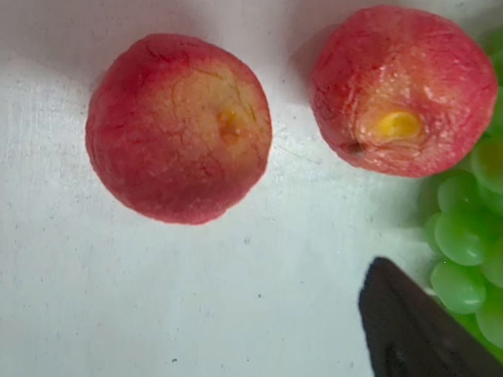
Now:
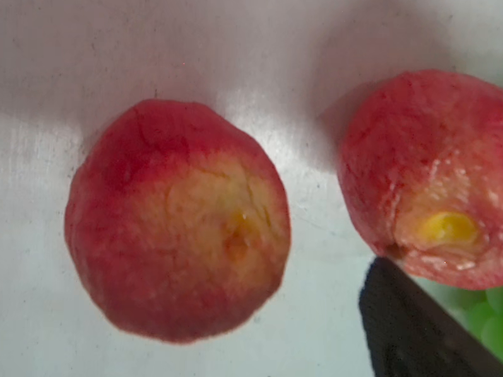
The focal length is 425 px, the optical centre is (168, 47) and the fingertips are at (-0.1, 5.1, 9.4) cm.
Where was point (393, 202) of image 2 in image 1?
[353, 105]
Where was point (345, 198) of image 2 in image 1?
[316, 117]
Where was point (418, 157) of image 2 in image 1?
[369, 64]
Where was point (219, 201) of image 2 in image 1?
[215, 95]
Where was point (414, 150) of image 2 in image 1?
[367, 60]
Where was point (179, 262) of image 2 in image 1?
[185, 140]
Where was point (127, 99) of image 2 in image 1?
[131, 40]
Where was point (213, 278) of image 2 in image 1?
[212, 154]
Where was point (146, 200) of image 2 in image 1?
[157, 95]
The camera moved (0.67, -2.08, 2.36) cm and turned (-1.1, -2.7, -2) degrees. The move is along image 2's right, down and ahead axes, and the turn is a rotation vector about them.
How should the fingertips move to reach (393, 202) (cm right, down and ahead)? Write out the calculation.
In image 1: (353, 105)
Lens distortion: small
With the camera's turn undone = (353, 105) rotated by (1.1, 2.7, 2) degrees = (375, 105)
Shift in y = 105 - 202 = -97 px
Pixels from centre = 105 - 47 = 58 px
Depth = (focal length * move down - pixels from centre * move ahead) / shift = (425 * (-2.08) - 58 * 2.36) / (-97) = (-884 - 136.88) / (-97) = -1020.88 / (-97) = 10.5 cm
Right of the camera ≈ 5.6 cm
Down from the camera ≈ 3.6 cm
Offset = (right, down, depth) - fingertips = (5.6, 3.6, 10.5) - (-0.1, 5.1, 9.4) = (5.7, -1.5, 1.1) cm
If I closed now, would that point be between the fingertips? no
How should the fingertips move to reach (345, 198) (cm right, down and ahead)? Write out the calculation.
In image 1: (316, 117)
Lens distortion: small
With the camera's turn undone = (316, 117) rotated by (1.1, 2.7, 2) degrees = (336, 115)
Shift in y = 115 - 198 = -83 px
Pixels from centre = 115 - 47 = 68 px
Depth = (focal length * move down - pixels from centre * move ahead) / shift = (425 * (-2.08) - 68 * 2.36) / (-83) = (-884 - 160.48) / (-83) = -1044.48 / (-83) = 12.6 cm
Right of the camera ≈ 5.2 cm
Down from the camera ≈ 4.2 cm
Offset = (right, down, depth) - fingertips = (5.2, 4.2, 12.6) - (-0.1, 5.1, 9.4) = (5.3, -0.9, 3.2) cm
If I closed now, would that point be between the fingertips? no
